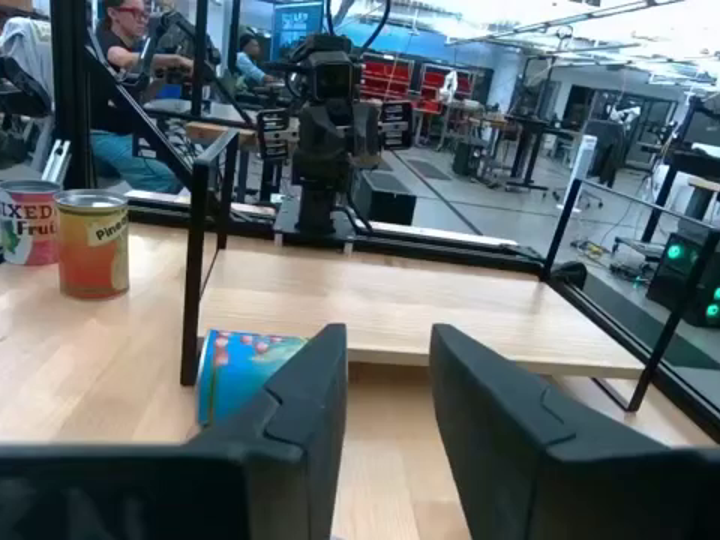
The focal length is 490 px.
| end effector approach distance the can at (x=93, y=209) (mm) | 354 |
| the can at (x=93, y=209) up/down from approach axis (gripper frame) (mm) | down: 50 |
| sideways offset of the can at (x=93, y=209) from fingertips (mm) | left: 253 |
